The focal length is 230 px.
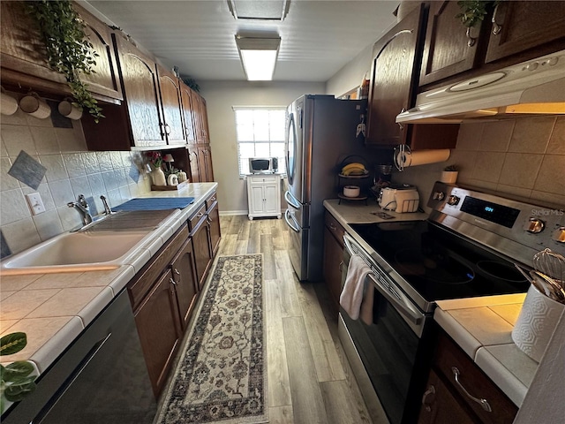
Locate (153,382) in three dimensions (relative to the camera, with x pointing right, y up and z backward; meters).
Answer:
(-0.69, -0.91, -1.22)

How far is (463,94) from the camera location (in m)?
0.82

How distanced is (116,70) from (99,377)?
1.65 metres

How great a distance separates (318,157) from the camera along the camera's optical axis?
1.98 meters

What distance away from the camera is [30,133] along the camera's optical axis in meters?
1.20

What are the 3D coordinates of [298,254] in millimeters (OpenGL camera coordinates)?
(169, -442, -2385)

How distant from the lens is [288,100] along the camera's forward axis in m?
4.19

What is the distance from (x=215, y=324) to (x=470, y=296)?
173 cm

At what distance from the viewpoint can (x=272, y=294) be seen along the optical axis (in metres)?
2.25

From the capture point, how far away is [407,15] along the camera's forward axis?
4.37 ft

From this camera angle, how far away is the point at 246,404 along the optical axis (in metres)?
1.32

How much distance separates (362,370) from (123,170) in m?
2.33

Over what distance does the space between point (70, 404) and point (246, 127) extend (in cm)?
422

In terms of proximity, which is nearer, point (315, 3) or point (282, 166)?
point (315, 3)

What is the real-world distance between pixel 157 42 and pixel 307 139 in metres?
1.92

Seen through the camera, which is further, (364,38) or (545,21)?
(364,38)

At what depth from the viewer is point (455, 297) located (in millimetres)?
787

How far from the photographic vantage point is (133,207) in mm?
1847

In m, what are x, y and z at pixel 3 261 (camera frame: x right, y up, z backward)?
(-1.19, -0.21, -0.99)

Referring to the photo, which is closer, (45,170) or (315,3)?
(45,170)

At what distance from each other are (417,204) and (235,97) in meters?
3.57

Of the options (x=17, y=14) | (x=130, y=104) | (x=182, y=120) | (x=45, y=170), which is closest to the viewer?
(x=17, y=14)

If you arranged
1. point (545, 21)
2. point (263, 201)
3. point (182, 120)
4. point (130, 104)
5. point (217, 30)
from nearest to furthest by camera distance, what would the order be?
1. point (545, 21)
2. point (130, 104)
3. point (217, 30)
4. point (182, 120)
5. point (263, 201)
